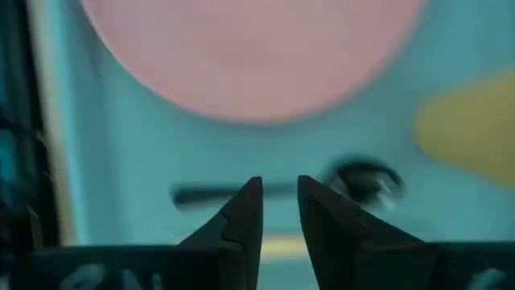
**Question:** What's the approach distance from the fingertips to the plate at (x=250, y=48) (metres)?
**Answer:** 0.113m ahead.

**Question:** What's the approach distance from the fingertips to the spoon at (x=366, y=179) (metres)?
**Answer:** 0.082m ahead.

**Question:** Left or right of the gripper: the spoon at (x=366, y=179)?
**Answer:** Easy: right.

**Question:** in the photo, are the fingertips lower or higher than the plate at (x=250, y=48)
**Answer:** The fingertips are lower in the photo.

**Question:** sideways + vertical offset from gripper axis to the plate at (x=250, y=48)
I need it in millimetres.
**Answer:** Go 16mm to the left and 55mm up.

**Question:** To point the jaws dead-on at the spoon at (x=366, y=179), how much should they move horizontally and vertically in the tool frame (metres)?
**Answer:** Move 0.073m to the right and 0.038m down.

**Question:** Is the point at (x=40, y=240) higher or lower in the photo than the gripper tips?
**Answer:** The point at (x=40, y=240) is lower in the photo.

